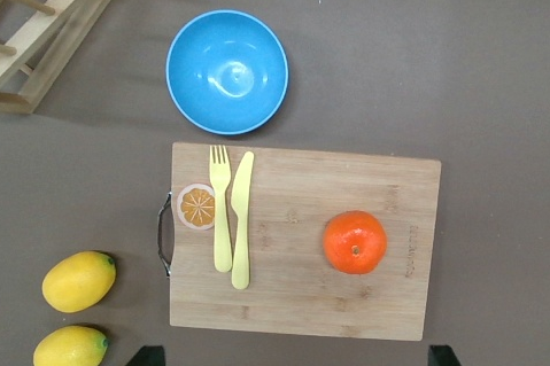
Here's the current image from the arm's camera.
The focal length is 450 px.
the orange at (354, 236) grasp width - 2.8 inches
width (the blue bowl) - 5.2 inches
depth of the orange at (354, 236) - 19.6 inches
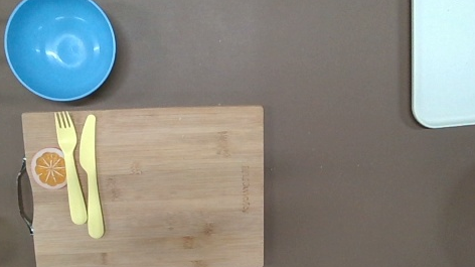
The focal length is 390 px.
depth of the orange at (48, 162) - 20.9 inches
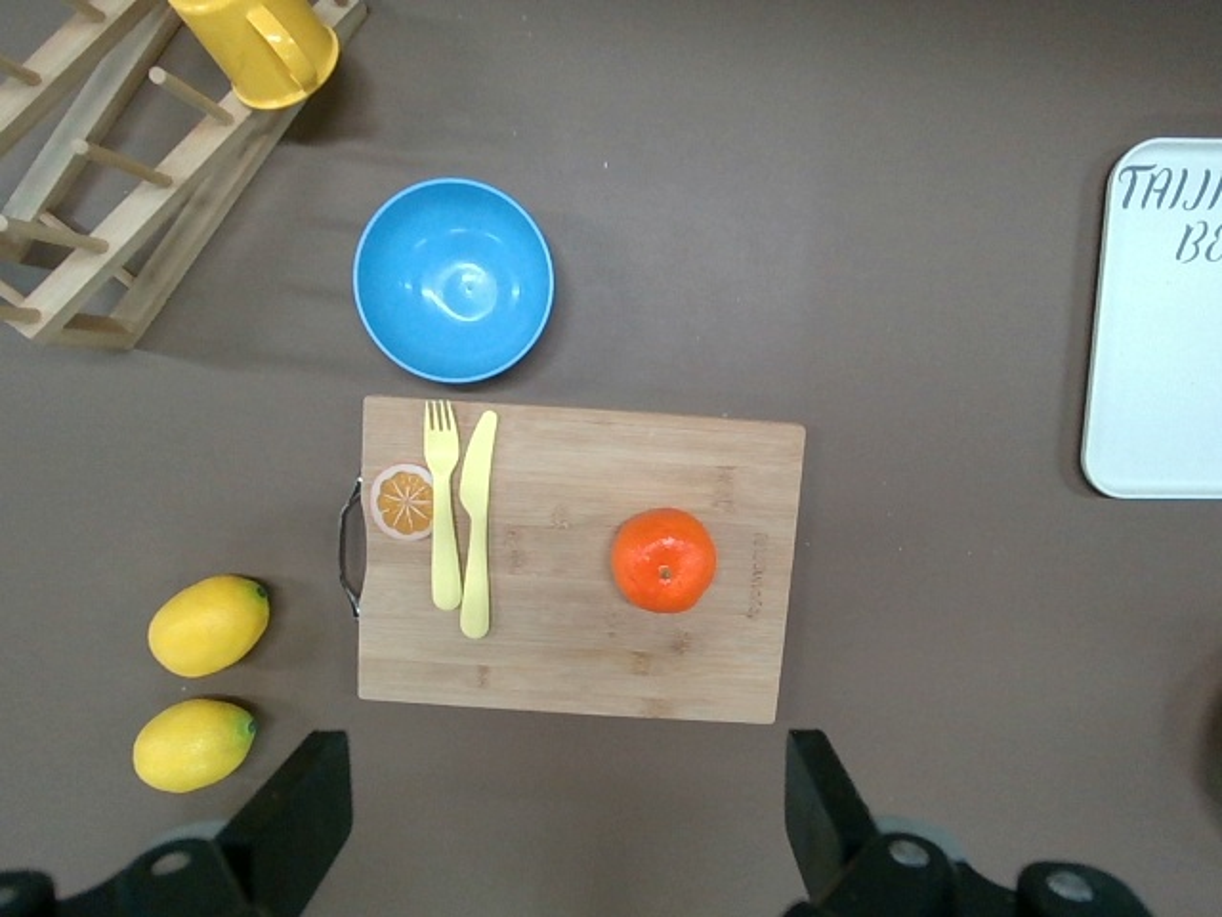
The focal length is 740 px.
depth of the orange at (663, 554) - 19.8 inches
